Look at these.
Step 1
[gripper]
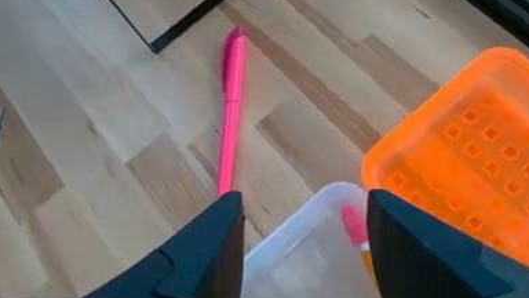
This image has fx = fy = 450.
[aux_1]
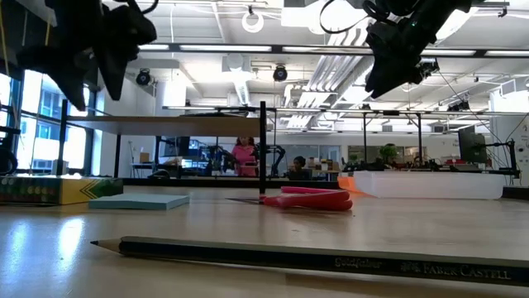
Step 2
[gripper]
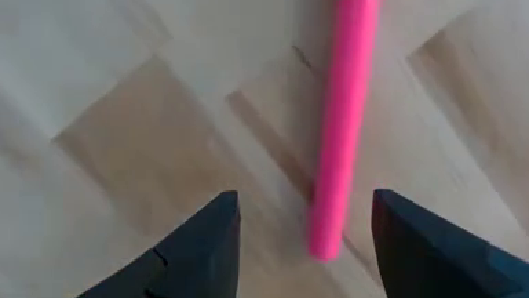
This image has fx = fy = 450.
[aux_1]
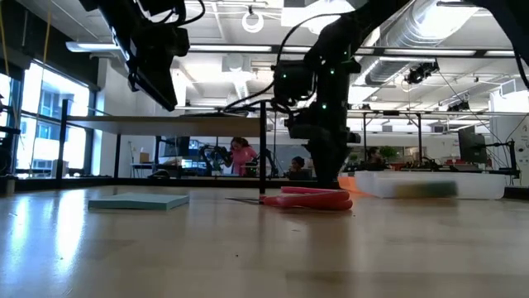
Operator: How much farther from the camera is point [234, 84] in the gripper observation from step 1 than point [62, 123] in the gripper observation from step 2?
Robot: 0.215 meters
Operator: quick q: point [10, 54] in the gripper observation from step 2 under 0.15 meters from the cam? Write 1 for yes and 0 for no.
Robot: 1
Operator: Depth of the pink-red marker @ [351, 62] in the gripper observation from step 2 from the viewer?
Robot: Approx. 0.117 meters
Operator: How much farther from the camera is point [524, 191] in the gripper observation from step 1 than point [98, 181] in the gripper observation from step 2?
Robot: 0.163 meters
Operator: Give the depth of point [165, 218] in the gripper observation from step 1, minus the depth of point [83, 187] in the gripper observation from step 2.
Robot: 0.196 meters
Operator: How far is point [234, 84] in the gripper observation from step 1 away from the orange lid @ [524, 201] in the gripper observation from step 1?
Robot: Approx. 0.213 meters
